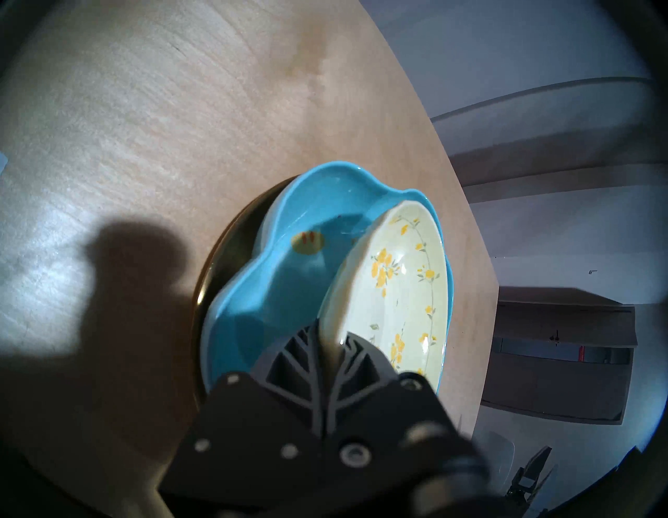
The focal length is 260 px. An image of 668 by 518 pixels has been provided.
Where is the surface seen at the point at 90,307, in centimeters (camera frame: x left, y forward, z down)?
(10.6, 9.5, 2.2)

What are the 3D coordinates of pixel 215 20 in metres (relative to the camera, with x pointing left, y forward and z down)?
(0.072, 0.130, -0.150)

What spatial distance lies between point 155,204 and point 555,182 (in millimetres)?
2113

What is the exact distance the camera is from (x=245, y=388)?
0.071 meters

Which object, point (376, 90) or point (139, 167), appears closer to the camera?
point (139, 167)

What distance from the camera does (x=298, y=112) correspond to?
0.586 feet

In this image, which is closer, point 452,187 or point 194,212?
point 194,212

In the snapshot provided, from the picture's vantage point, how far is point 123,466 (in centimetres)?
9.5

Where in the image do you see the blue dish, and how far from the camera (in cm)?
[274,289], 15.9 cm

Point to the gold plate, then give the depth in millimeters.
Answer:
(213, 268), 126 millimeters

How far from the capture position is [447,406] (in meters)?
0.402

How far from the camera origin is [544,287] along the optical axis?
280.1cm

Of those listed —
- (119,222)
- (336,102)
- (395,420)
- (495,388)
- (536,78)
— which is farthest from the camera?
(495,388)

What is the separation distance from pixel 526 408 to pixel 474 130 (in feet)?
11.381

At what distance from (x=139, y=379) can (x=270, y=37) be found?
0.752 ft

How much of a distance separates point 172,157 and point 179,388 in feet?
0.393

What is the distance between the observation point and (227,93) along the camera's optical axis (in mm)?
140

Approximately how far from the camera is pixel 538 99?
3.719 ft

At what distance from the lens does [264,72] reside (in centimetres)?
15.7
